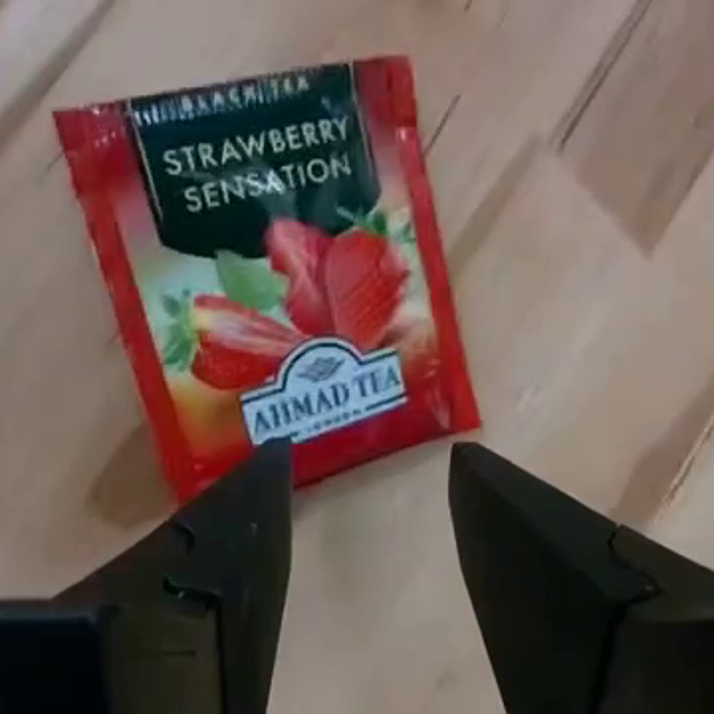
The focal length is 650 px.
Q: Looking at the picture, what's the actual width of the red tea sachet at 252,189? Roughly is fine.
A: 6 cm.
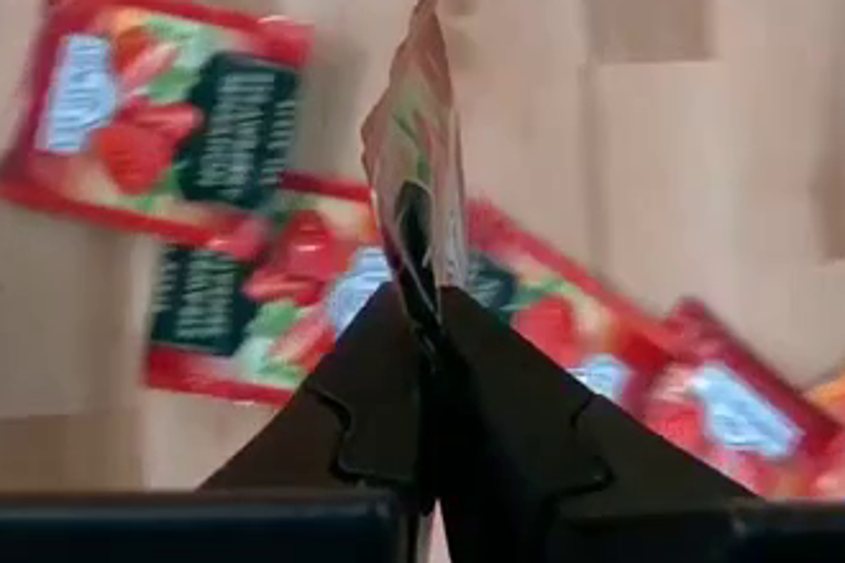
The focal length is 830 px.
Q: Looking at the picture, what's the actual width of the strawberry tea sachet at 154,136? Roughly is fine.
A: 7 cm.
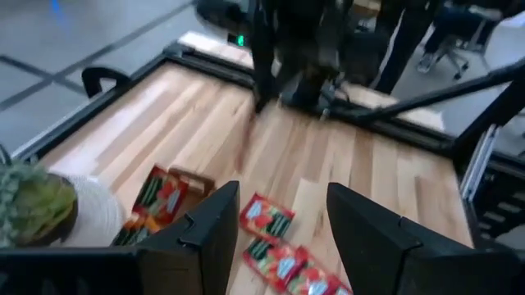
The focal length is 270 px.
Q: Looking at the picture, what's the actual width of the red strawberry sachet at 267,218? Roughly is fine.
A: 7 cm.
